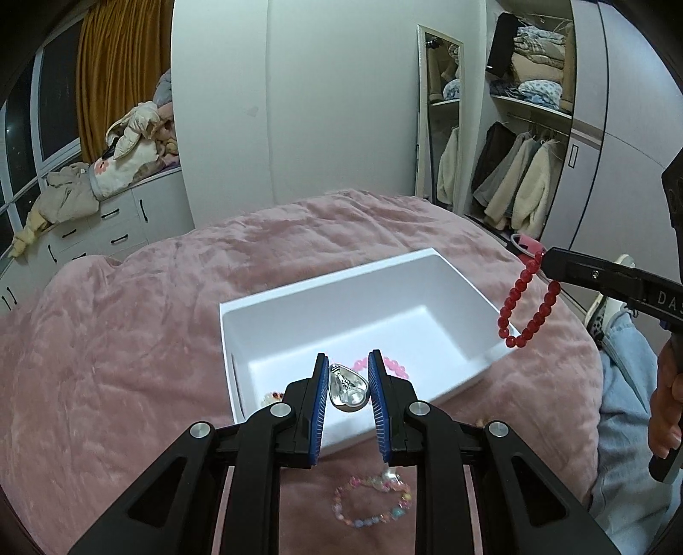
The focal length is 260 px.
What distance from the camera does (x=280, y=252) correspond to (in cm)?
46.5

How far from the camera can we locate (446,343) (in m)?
0.351

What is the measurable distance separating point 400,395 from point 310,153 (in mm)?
1231

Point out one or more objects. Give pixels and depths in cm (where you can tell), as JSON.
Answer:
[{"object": "white open box", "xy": [324, 299], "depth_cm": 31.2}, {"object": "mirror", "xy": [442, 115]}, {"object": "pastel bead bracelet", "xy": [371, 500]}, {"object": "pink bead bracelet", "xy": [395, 367]}]

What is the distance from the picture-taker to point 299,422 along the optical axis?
77 mm

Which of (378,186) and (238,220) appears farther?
(378,186)

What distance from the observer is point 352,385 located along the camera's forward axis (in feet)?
0.372

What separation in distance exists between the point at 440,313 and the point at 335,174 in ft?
3.517

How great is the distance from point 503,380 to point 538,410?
0.230 ft

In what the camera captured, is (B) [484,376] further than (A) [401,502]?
Yes

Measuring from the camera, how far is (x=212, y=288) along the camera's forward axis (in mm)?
408

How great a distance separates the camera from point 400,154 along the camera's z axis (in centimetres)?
129.4

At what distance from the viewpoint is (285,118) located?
926 mm

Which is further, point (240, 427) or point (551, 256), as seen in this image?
point (551, 256)

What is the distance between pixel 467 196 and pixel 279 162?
4.450 feet

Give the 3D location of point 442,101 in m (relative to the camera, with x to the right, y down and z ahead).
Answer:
(0.806, -1.571, 1.601)

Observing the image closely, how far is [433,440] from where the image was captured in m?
0.063

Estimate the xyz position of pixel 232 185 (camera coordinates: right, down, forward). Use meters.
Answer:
(-0.476, -0.463, 0.974)
